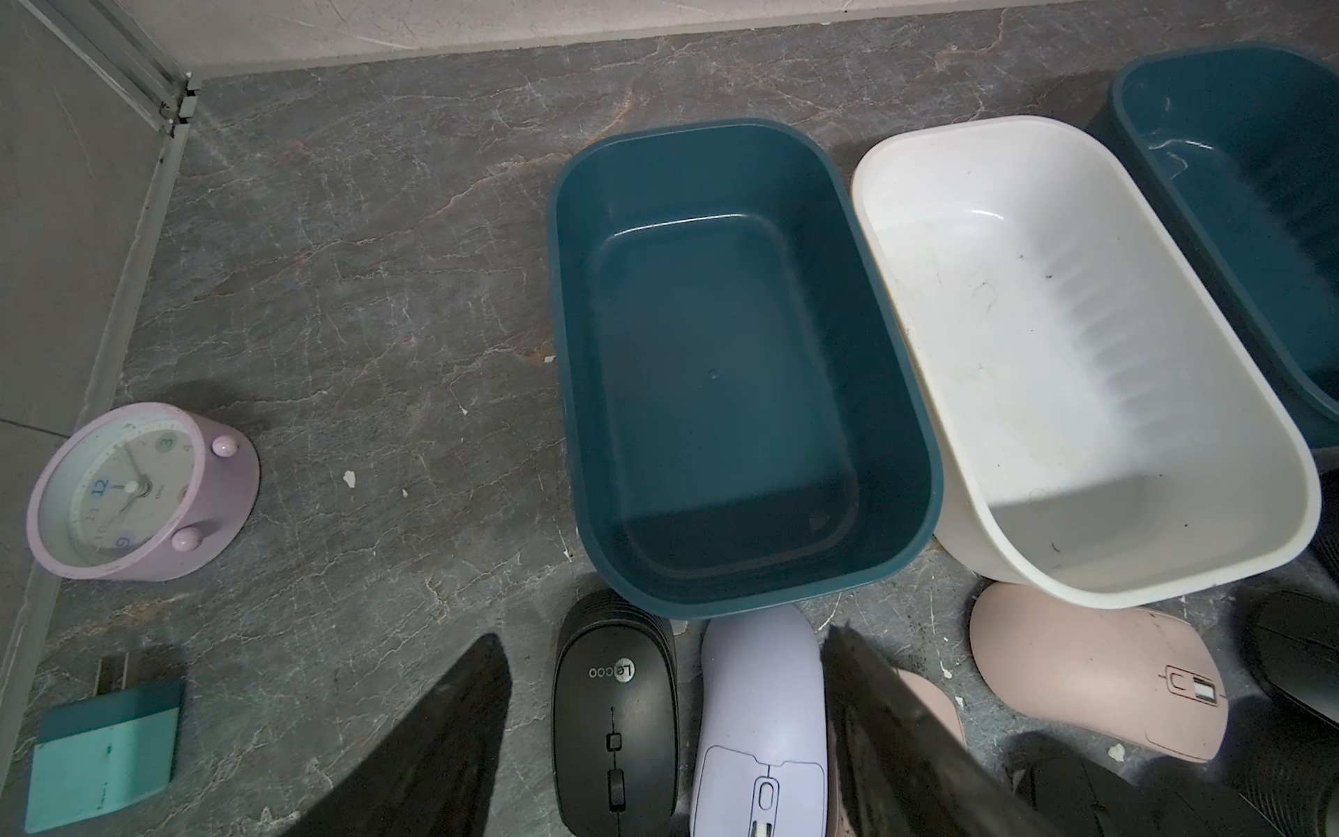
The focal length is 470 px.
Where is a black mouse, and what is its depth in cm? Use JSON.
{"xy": [616, 718], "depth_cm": 20.8}
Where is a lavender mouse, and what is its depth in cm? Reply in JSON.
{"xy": [761, 718], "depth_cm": 20.4}
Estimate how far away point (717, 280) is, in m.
0.310
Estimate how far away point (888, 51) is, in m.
0.394
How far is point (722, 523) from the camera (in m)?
0.259
